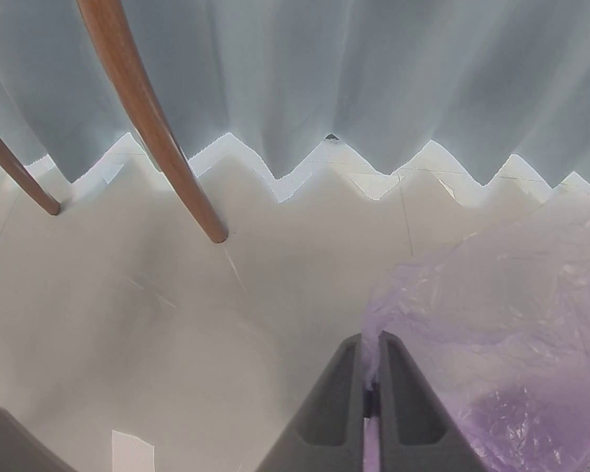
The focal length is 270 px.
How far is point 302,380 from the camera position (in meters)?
0.334

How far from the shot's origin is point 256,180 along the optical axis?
48.2 cm

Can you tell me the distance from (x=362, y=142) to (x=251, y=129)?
0.599 feet

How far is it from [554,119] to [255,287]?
2.034 feet

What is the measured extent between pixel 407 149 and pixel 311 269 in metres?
0.246

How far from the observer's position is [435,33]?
8.51 inches

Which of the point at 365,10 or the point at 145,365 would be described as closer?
the point at 365,10

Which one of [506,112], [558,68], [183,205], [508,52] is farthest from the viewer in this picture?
[183,205]

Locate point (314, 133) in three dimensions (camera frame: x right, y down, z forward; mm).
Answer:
(28, -167, 428)

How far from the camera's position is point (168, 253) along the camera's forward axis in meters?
0.420

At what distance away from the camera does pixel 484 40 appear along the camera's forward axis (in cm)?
25.6

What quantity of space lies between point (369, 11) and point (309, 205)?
304 millimetres

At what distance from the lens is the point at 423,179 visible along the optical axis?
480 mm

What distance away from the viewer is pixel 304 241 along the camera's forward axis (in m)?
0.426

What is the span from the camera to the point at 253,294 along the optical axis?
1.278ft

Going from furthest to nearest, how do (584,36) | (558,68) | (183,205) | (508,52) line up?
(183,205) → (508,52) → (558,68) → (584,36)

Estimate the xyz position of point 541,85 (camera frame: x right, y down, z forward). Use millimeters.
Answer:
(331, -203, 236)

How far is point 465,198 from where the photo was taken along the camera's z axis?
1.501 feet

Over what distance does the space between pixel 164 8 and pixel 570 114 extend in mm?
690

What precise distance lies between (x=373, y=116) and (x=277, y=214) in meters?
0.217

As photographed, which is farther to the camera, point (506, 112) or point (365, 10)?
point (506, 112)

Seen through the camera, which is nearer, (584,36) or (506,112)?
(584,36)

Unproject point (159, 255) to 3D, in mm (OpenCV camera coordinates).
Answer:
(-210, 33, 418)
